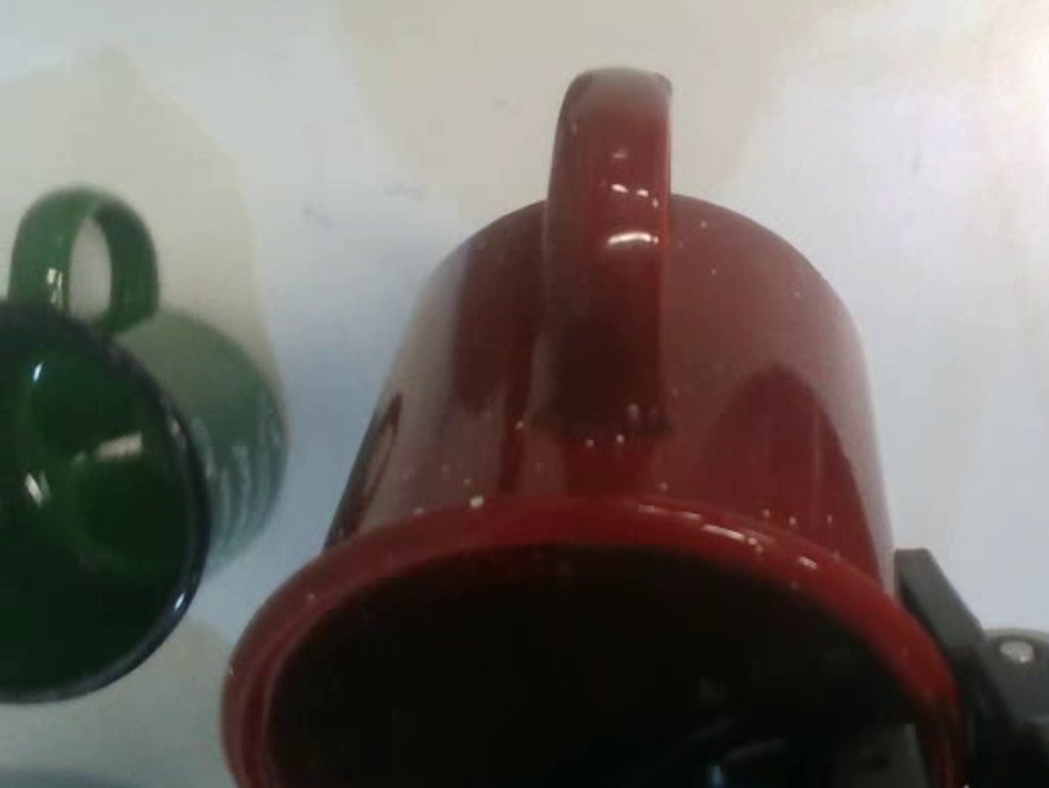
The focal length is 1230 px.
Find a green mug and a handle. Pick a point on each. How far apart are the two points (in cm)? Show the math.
Green mug: pixel (107, 510), depth: about 33.9 cm
Handle: pixel (52, 224), depth: about 27.0 cm
Difference in the image plane: about 7.0 cm
Depth difference = 33.9 - 27.0 = 6.9 cm
Distance = sqrt(difference in the image plane^2 + depth difference^2) = sqrt(7.0^2 + 6.9^2) = 9.8 cm
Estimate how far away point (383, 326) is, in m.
0.334
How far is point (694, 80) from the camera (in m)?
0.322
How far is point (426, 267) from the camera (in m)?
0.331
